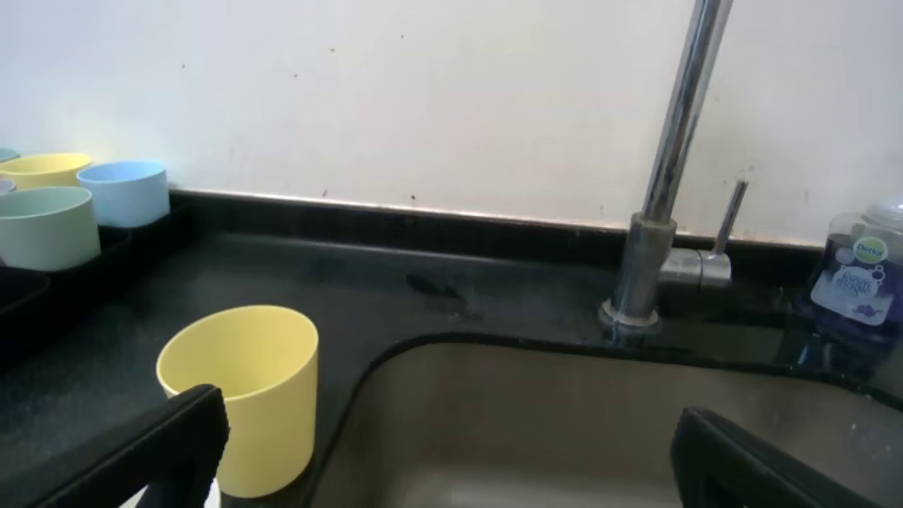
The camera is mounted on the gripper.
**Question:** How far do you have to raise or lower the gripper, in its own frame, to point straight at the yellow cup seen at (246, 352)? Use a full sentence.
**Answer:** The TCP, moving up or down in gripper coordinates to center on the yellow cup seen at (246, 352), needs to go 10.6 cm down.

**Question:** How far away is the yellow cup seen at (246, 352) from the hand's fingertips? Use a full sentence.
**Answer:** The Euclidean distance from the gripper fingertips to the yellow cup seen at (246, 352) is 22.1 cm.

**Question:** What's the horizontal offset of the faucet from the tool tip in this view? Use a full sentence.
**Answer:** To be in line with the faucet, the fingertips should slide 16.7 cm to the right.

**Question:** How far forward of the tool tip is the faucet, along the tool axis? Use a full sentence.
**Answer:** Only counting the approach direction, the faucet is forward of the fingertip plane by 27.0 cm.

